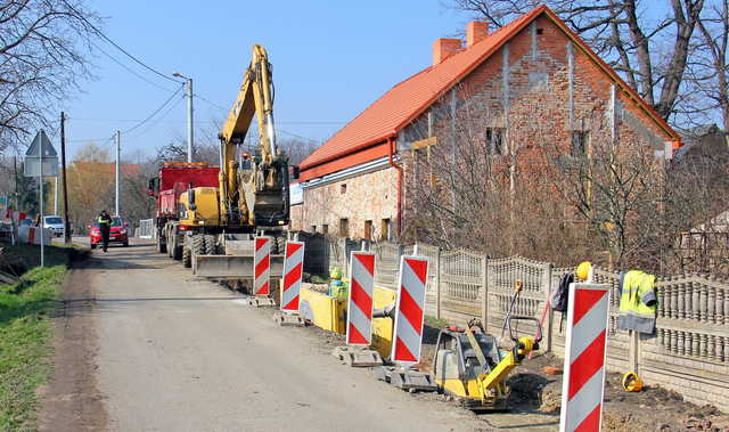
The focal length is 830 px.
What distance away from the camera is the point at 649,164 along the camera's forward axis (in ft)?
47.0

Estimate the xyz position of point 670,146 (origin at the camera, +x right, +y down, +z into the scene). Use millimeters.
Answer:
(9965, -2264, 26984)

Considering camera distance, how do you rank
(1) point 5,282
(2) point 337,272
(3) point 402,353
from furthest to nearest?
(1) point 5,282, (2) point 337,272, (3) point 402,353

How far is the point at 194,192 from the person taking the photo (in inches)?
934

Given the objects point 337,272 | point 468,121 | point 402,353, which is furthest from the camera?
point 468,121

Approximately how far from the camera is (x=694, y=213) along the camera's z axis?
1338cm

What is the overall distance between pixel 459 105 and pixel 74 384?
60.6 feet

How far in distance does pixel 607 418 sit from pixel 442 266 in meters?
7.16

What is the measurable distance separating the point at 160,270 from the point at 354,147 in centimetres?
858

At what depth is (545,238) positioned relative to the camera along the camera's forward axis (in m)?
14.8

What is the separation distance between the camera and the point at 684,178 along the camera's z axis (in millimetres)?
14938

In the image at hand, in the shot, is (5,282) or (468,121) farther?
(468,121)

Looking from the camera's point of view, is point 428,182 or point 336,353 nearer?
point 336,353

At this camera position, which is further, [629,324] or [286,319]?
[286,319]

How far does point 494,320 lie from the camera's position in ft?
43.0

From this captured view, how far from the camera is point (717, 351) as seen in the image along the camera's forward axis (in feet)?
27.3

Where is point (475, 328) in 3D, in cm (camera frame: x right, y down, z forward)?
(129, 131, 959)

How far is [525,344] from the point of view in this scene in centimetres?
786

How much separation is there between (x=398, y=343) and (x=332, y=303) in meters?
2.83

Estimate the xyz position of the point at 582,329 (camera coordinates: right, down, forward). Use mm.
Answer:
(1565, 817, 5941)

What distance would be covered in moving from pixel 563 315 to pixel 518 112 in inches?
618

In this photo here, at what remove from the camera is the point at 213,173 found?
3022 centimetres

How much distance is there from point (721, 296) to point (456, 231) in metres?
10.5
